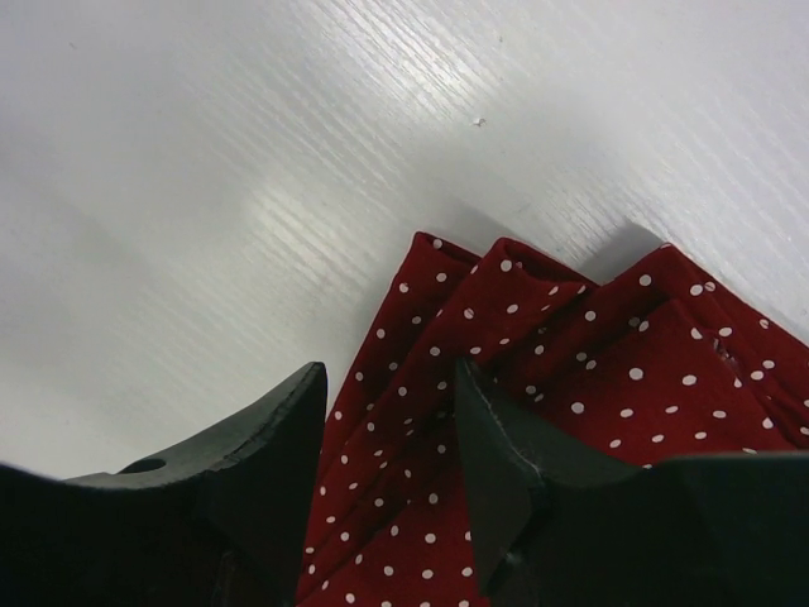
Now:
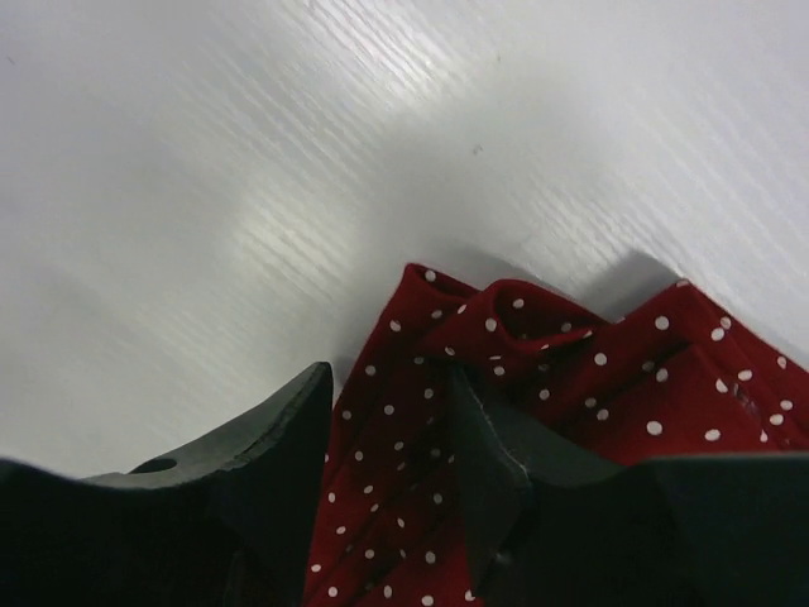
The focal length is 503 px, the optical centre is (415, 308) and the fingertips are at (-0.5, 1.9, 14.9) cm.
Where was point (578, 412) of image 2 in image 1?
[569, 364]
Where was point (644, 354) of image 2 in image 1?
[628, 308]
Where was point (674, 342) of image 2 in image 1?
[656, 297]
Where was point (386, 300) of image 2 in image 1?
[397, 266]
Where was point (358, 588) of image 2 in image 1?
[368, 532]
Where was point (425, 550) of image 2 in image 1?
[429, 493]
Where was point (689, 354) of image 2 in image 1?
[668, 307]
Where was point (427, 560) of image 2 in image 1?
[431, 501]
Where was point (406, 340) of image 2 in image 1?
[413, 302]
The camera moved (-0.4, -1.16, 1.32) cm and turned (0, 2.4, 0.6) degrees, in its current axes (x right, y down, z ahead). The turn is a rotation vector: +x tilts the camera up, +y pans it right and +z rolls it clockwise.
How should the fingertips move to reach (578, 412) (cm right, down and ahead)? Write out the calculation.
In image 1: (569, 364)
Lens distortion: small
With the camera's turn undone = (569, 364) rotated by (0, -2.4, -0.6) degrees = (547, 362)
Shift in y = 362 - 412 = -50 px
Pixels from centre = 362 - 308 = 54 px
Depth = (focal length * move down - pixels from centre * move ahead) / shift = (503 * (-1.16) - 54 * 1.32) / (-50) = (-583.48 - 71.28) / (-50) = -654.76 / (-50) = 13.1 cm
Right of the camera = (x - centre x) * depth / focal length = (578 - 415) * 13.1 / 503 = 4.2 cm
Down from the camera = (y - centre y) * depth / focal length = (412 - 308) * 13.1 / 503 = 2.7 cm
From the fingertips = (right, down, depth) - fingertips = (4.2, 2.7, 13.1) - (-0.5, 1.9, 14.9) = (4.7, 0.8, -1.8) cm
Is that point where the fingertips would close? maybe
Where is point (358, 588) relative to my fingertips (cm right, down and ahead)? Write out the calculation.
In image 1: (368, 532)
Lens distortion: small
With the camera's turn undone = (368, 532) rotated by (0, -2.4, -0.6) degrees = (349, 534)
Shift in y = 534 - 588 = -54 px
Pixels from centre = 534 - 308 = 226 px
Depth = (focal length * move down - pixels from centre * move ahead) / shift = (503 * (-1.16) - 226 * 1.32) / (-54) = (-583.48 - 298.32) / (-54) = -881.8 / (-54) = 16.3 cm
Right of the camera = (x - centre x) * depth / focal length = (358 - 415) * 16.3 / 503 = -1.8 cm
Down from the camera = (y - centre y) * depth / focal length = (588 - 308) * 16.3 / 503 = 9.1 cm
From the fingertips = (right, down, depth) - fingertips = (-1.8, 9.1, 16.3) - (-0.5, 1.9, 14.9) = (-1.3, 7.2, 1.4) cm
Is that point where the fingertips would close? no
